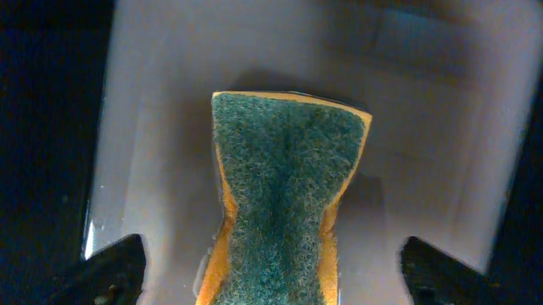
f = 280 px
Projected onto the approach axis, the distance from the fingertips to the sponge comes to 0.9 cm.
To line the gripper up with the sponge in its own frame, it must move 3.9 cm up.
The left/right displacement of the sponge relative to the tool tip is 0.6 cm to the right.
